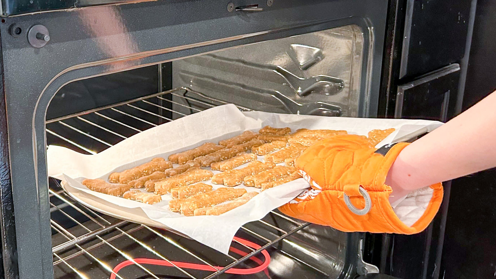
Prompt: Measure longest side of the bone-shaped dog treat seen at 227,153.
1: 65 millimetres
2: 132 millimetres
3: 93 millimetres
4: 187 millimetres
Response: 3

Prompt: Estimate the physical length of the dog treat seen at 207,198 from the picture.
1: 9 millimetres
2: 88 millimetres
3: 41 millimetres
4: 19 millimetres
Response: 2

